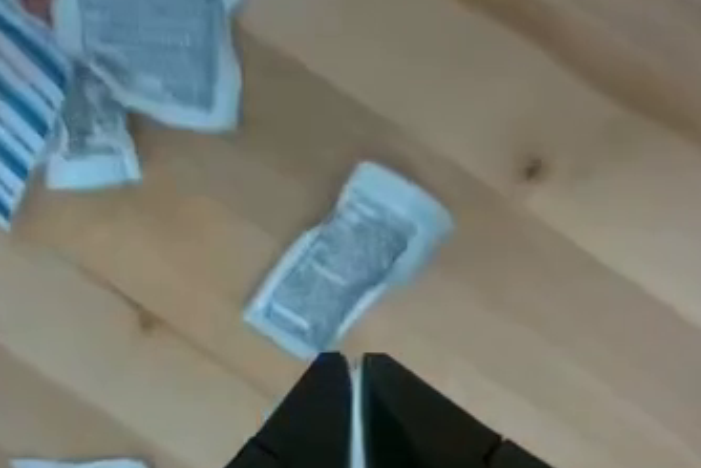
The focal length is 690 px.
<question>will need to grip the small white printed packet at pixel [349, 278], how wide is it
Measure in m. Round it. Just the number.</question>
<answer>0.03</answer>
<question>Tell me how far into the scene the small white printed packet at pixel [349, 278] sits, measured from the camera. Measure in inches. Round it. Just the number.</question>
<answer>7</answer>
